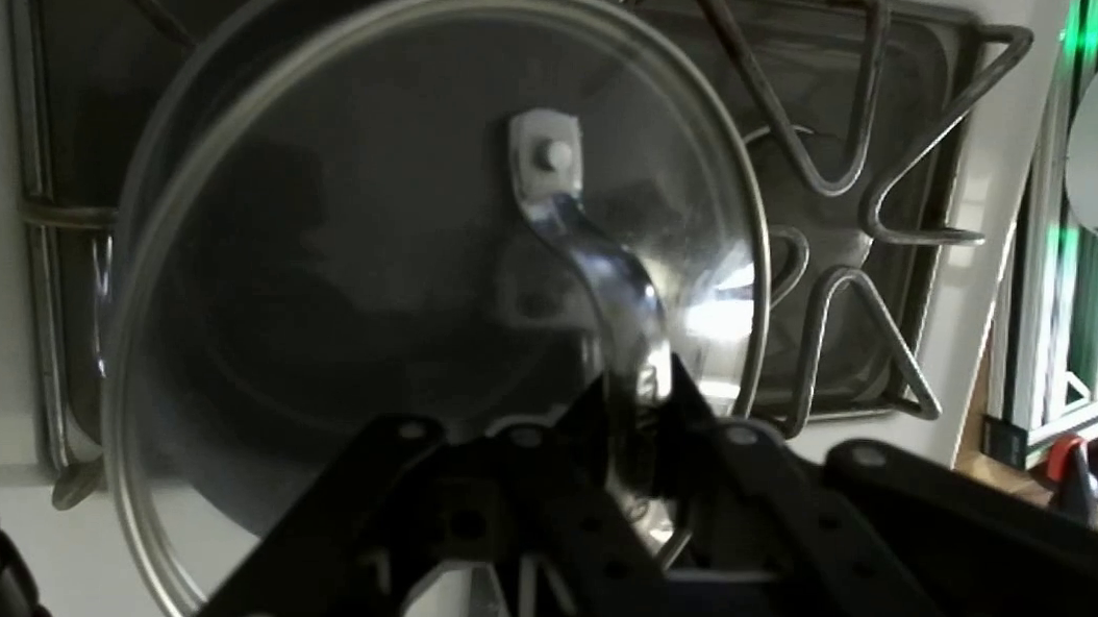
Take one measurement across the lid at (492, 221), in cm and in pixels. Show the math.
Real size: about 15.0 cm
Edges: (116, 322), (744, 155)
Apparent size = sqrt((744 - 116)^2 + (322 - 155)^2) = 650 px
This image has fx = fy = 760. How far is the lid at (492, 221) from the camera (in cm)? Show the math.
Depth = focal length * real size / apparent size = 760 * 15.0 / 650 = 17.5 cm
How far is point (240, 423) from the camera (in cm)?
16.4
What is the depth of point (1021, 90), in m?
0.416
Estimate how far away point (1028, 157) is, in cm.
43.0
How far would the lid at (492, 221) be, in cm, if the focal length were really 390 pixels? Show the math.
Depth = focal length * real size / apparent size = 390 * 15.0 / 650 = 9.0 cm
